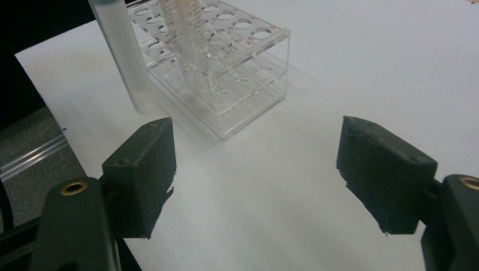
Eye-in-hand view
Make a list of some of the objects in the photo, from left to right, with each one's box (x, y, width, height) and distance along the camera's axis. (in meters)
1. clear test tube rack: [128, 0, 161, 138]; 0.240 m
2. clear plastic tube: [158, 0, 53, 94]; 0.168 m

